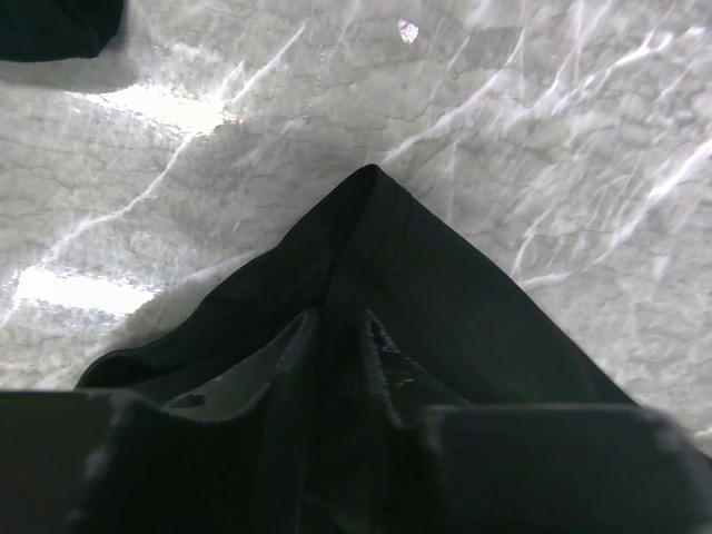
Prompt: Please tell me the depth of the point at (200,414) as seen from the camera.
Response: Approx. 6.5 cm.

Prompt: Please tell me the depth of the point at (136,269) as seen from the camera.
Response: Approx. 13.6 cm.

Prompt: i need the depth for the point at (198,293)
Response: Approx. 14.3 cm.

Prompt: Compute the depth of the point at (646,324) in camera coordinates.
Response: Approx. 19.6 cm.

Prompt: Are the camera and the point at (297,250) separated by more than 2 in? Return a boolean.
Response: True

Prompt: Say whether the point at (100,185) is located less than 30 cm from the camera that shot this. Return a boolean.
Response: True

